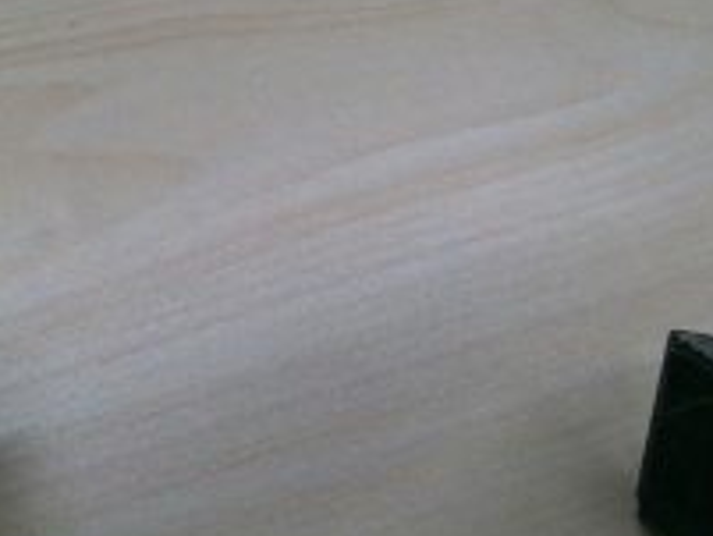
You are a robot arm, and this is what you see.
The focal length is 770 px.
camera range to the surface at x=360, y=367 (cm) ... 11
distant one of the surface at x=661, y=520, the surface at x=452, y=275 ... surface at x=452, y=275
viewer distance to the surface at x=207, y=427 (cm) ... 10
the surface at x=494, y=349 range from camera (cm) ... 11
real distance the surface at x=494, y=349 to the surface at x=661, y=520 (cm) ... 3
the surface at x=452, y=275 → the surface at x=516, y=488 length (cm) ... 3
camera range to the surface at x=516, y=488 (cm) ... 10
